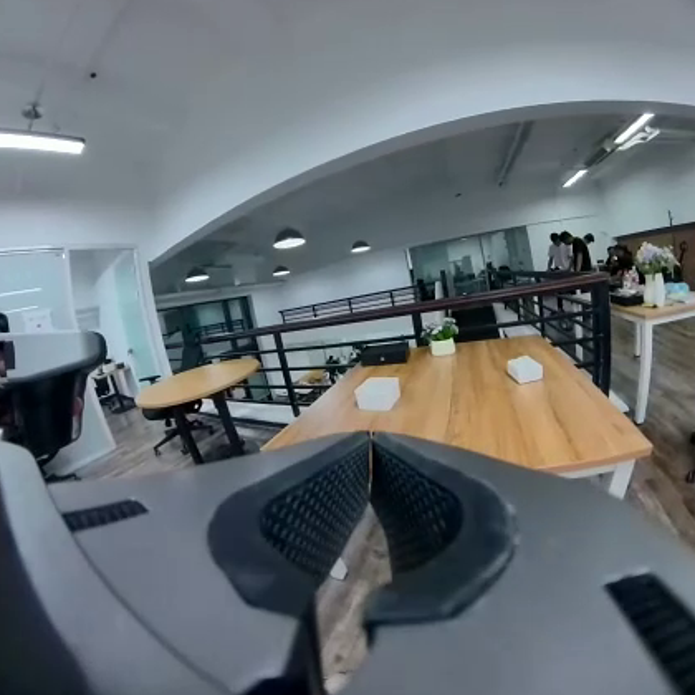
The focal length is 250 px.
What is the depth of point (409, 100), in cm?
146.3
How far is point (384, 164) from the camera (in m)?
4.523
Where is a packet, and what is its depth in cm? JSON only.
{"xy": [525, 369], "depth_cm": 79.5}
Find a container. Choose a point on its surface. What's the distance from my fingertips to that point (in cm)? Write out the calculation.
Where the fingertips would meet: pixel (357, 431), depth ≈ 10.7 cm
Container: pixel (376, 391), depth ≈ 87.7 cm
Forward = object depth − fingertip depth = 87.7 − 10.7 = 77.0 cm
Right of the fingertips ≈ 1.8 cm
Down from the fingertips ≈ 22.7 cm
Distance = √(forward² + right² + down²) = √(77.0² + 1.8² + 22.7²) = 80.3 cm
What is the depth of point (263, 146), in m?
1.912
